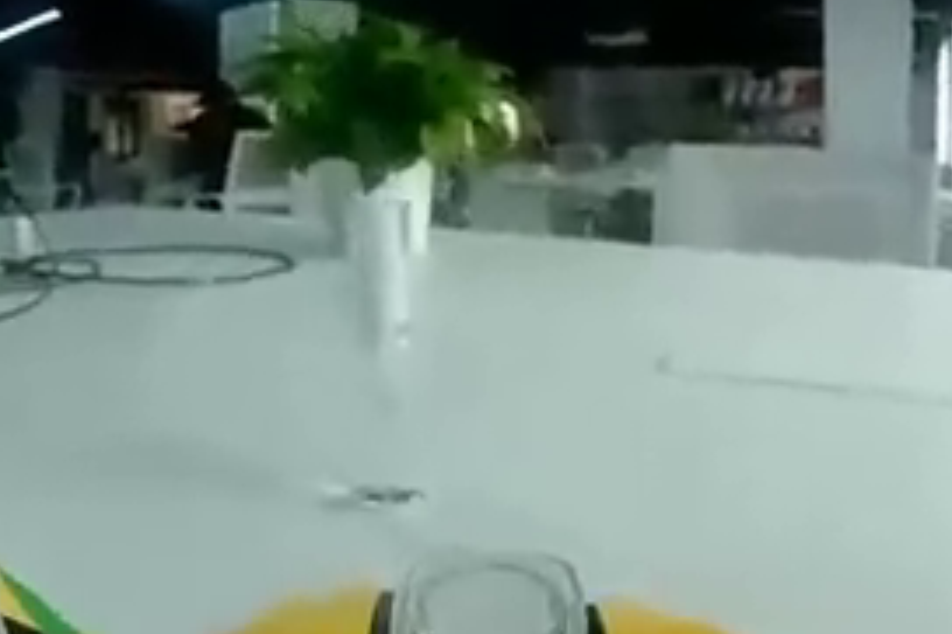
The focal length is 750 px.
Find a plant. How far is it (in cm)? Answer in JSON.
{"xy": [386, 92], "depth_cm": 84.3}
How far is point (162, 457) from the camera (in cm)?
32.2
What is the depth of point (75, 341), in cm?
51.4
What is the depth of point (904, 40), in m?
4.500
